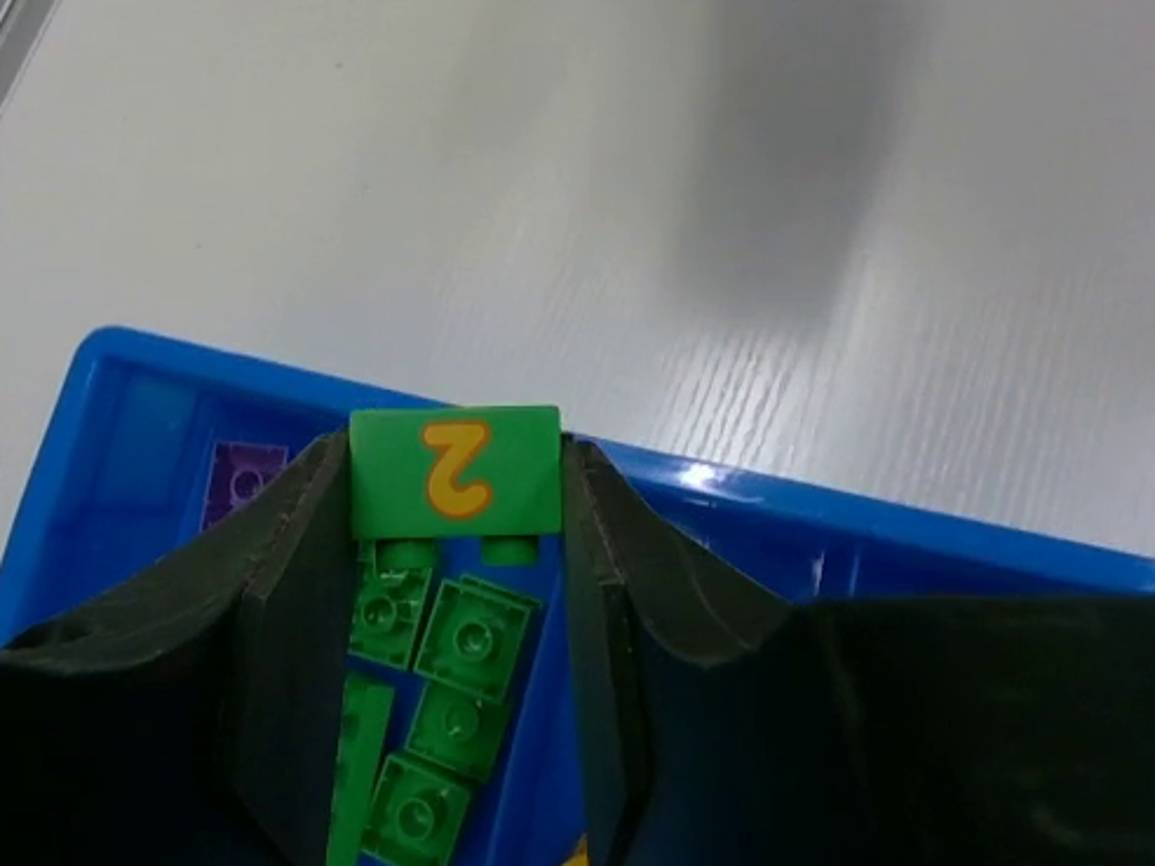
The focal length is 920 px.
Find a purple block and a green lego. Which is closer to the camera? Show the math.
Purple block: at (240, 465), depth ≈ 34.9 cm
Green lego: at (423, 806), depth ≈ 30.3 cm
Comparison: 30.3 < 34.9
Closer: green lego
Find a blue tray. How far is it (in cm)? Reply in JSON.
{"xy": [113, 494], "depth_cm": 32.6}
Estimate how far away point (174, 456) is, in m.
0.356
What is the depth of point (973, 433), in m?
0.320
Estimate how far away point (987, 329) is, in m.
0.328
